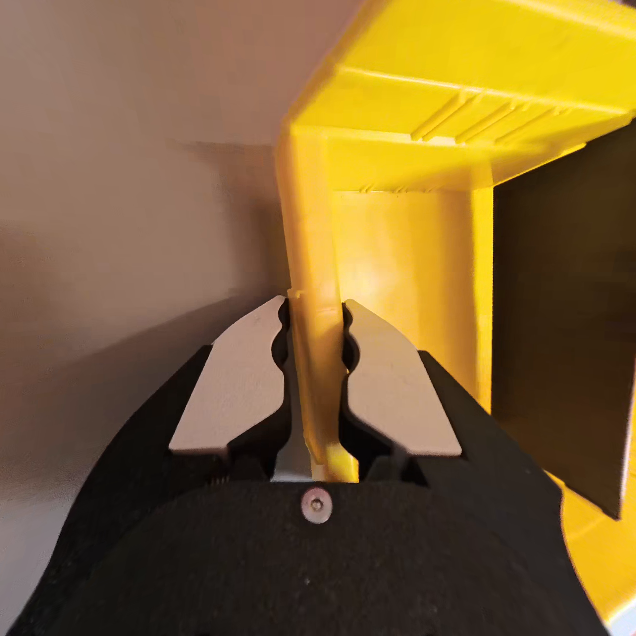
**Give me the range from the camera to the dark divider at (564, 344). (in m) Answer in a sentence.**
The depth of the dark divider at (564, 344) is 0.162 metres.

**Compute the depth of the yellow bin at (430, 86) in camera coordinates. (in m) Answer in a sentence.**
Relative to the camera, the yellow bin at (430, 86) sits at a depth of 0.085 metres.

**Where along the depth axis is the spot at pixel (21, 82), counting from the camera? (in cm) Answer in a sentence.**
From the viewpoint of this photo, the spot at pixel (21, 82) is 11.1 centimetres away.

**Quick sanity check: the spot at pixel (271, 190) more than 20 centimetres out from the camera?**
no

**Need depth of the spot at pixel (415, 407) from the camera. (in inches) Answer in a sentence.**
In this image, the depth of the spot at pixel (415, 407) is roughly 2.9 inches.

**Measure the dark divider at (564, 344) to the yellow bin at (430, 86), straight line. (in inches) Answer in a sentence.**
The real-world distance between the dark divider at (564, 344) and the yellow bin at (430, 86) is approximately 6.5 inches.

